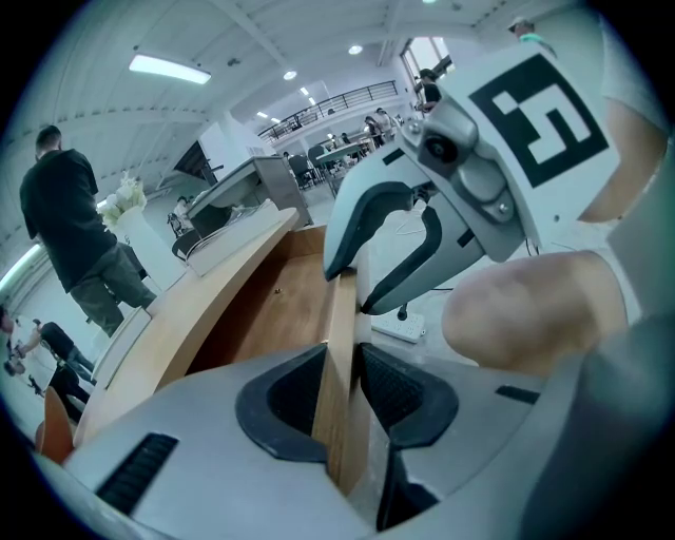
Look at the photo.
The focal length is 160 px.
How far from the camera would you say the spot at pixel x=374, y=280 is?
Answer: Depth: 0.75 metres.
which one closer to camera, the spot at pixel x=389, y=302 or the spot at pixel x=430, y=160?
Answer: The spot at pixel x=430, y=160, it seems.
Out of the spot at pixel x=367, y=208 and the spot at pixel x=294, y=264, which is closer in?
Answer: The spot at pixel x=367, y=208 is nearer the lens.
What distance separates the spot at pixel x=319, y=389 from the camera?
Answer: Roughly 0.08 metres.
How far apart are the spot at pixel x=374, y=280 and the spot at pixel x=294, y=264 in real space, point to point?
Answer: Roughly 0.49 metres in a straight line.
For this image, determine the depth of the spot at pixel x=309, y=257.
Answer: Roughly 0.34 metres.
